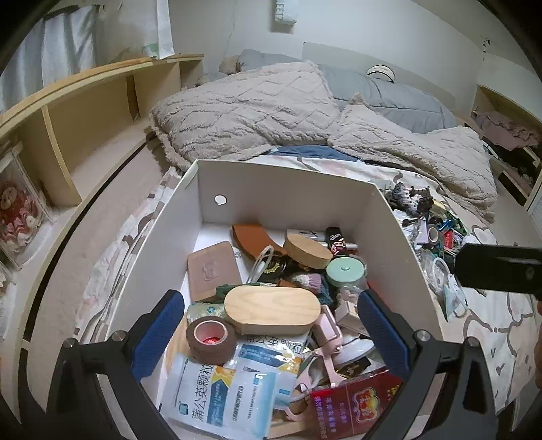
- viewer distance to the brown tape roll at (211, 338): 6.7 inches.
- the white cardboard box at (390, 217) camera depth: 9.0 inches.
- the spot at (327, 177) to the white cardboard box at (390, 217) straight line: 3.9 inches.
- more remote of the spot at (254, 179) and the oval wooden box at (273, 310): The spot at (254, 179).
